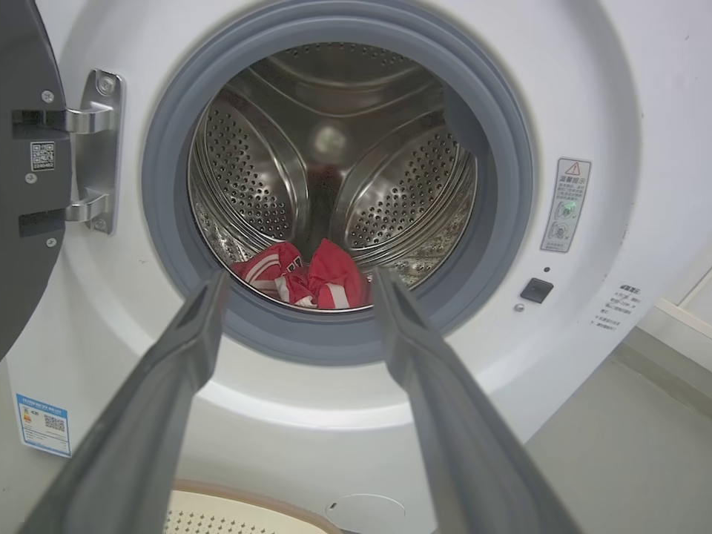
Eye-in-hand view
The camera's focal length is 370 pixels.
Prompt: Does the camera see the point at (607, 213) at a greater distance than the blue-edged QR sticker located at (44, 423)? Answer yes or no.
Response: no

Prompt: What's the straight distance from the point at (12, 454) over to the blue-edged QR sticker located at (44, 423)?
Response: Around 0.108 metres, point to point.

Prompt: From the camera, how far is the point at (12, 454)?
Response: I'd say 0.456 metres.

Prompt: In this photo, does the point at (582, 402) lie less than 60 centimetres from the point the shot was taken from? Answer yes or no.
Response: no

